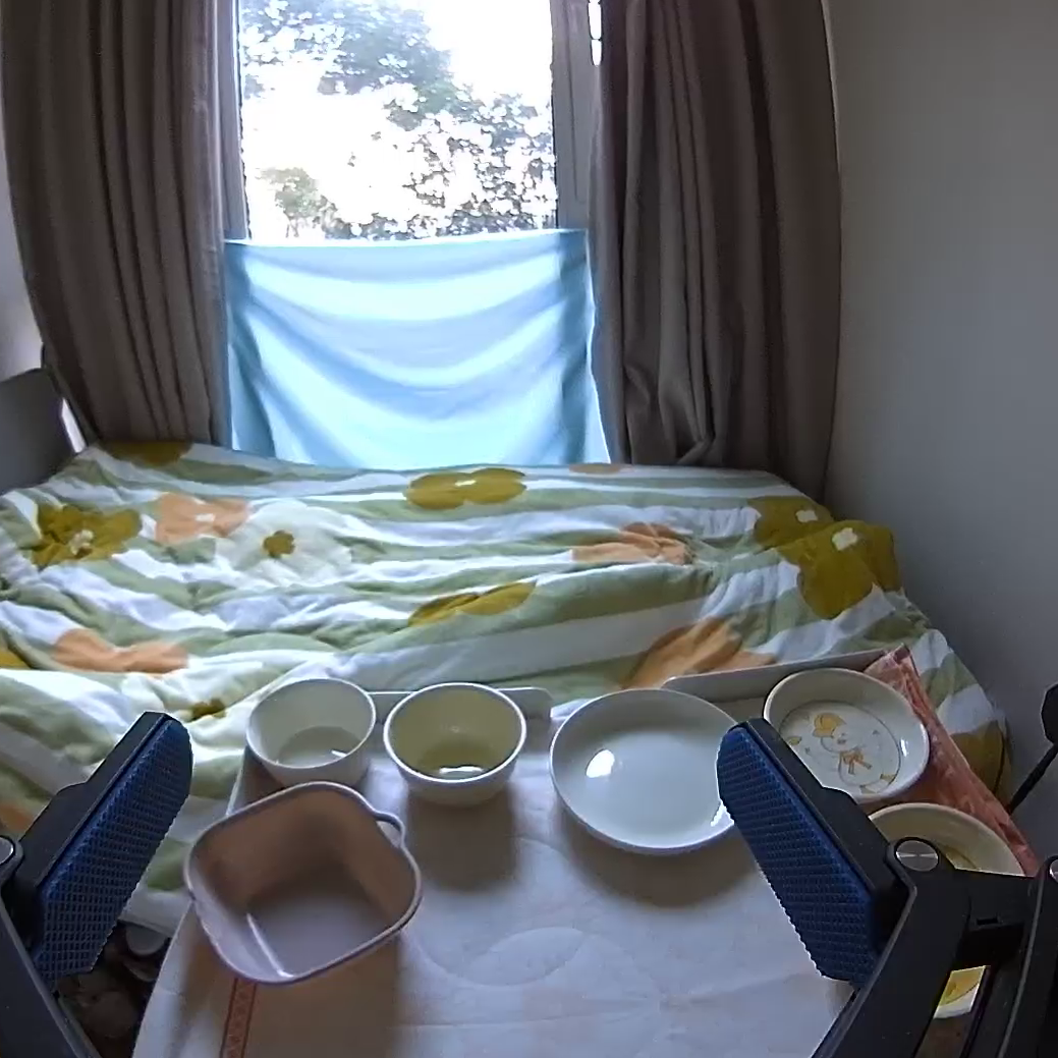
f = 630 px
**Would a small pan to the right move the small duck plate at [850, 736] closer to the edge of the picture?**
no

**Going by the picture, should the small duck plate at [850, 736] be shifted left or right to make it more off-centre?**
right

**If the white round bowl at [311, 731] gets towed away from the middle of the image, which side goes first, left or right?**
left

